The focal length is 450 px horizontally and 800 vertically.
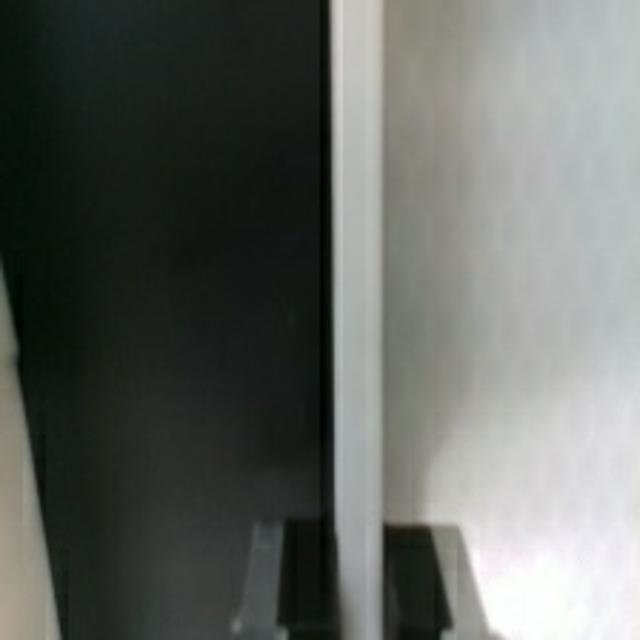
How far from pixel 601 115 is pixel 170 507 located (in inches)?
4.55

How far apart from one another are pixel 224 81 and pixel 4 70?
4.9 cm

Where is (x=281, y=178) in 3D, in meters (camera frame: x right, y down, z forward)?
(-0.010, -0.018, 0.103)

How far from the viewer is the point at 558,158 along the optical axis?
107 mm

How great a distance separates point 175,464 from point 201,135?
0.04 metres

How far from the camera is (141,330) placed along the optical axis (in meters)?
0.11

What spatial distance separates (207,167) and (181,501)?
0.05 m

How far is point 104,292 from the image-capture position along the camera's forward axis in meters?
0.11

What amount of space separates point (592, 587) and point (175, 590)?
107mm

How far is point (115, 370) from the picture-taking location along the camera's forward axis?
10.8cm

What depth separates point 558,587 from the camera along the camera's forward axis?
118mm

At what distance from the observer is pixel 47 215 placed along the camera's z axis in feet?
0.34

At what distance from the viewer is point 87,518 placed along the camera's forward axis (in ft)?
0.37

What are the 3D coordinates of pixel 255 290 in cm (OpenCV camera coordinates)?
(-1.6, -0.3, 10.6)

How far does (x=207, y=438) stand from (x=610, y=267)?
0.329ft

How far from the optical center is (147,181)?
0.337 feet

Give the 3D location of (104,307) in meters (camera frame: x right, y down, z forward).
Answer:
(-0.052, -0.001, 0.106)

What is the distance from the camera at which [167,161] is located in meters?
0.10
